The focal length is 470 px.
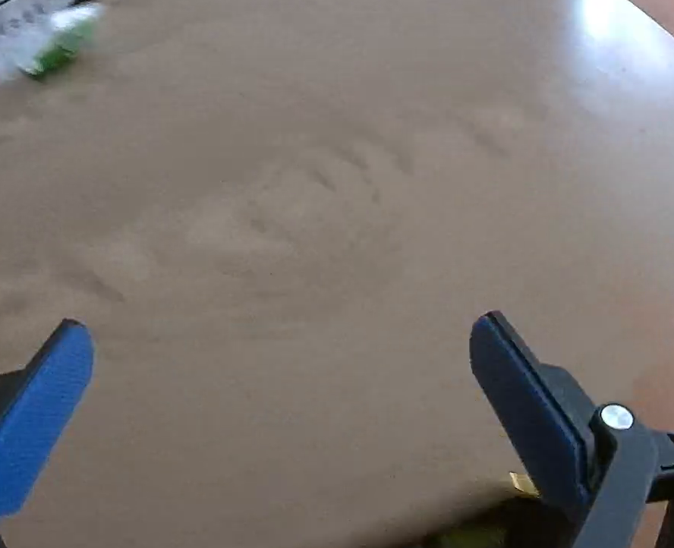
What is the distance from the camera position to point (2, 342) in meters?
0.206

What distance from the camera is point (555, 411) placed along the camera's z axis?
0.258 feet

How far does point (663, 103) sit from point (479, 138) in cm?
13.9

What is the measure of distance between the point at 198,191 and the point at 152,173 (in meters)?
0.038

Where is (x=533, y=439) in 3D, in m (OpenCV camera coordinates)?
(0.039, 0.034, 0.084)

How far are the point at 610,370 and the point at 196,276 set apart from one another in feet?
0.623

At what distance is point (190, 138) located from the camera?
266mm

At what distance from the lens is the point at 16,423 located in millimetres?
70

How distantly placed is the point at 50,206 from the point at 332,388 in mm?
210

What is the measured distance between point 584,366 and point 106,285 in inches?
8.88

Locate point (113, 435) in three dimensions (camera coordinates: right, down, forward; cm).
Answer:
(-9.3, 7.4, 17.8)

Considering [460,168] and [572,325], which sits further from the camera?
[460,168]

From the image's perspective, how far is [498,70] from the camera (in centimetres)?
26.3

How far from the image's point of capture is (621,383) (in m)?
0.163

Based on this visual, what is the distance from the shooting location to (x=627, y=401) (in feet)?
0.521

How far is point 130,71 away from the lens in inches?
12.54

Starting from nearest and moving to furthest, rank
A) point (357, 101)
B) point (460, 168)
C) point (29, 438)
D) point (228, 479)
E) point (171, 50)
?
point (29, 438), point (228, 479), point (460, 168), point (357, 101), point (171, 50)

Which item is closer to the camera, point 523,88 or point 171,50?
point 523,88

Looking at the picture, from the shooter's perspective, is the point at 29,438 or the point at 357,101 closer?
the point at 29,438

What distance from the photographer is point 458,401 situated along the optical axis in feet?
0.566

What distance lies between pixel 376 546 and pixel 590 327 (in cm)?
12.1

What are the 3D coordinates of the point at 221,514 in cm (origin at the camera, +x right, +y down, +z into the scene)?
(-4.1, 9.5, 15.9)

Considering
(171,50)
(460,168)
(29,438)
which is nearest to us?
(29,438)
